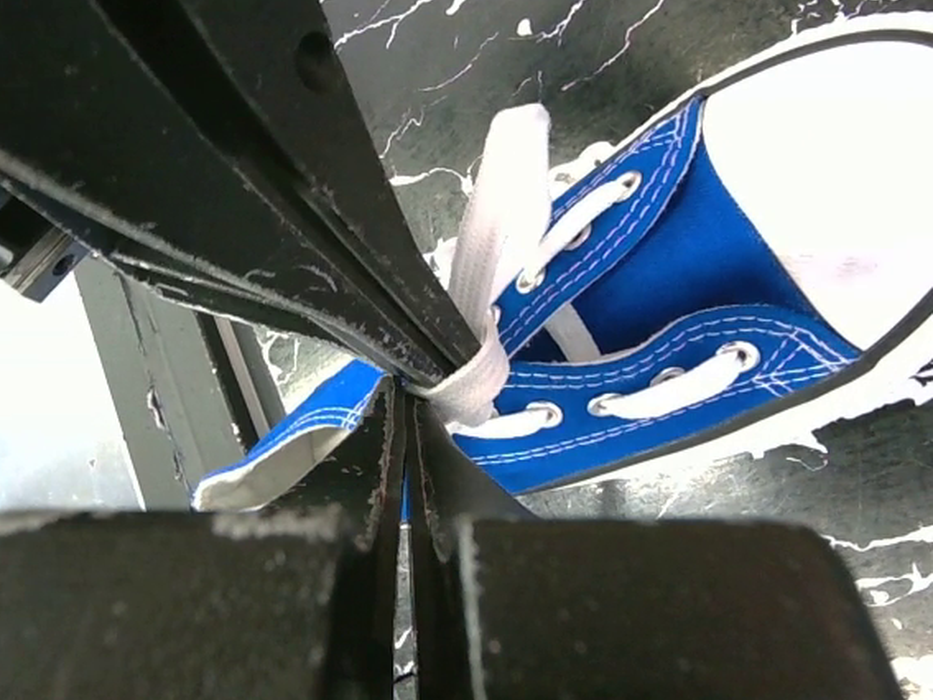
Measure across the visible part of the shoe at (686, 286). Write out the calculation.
Actual span ≈ 9.2 cm
Edges: (658, 114), (714, 457)
Apparent span = √((714 - 658)² + (457 - 114)²) = 348 px
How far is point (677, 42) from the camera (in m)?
0.192
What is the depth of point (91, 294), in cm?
44.5
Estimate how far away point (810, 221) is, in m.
0.138
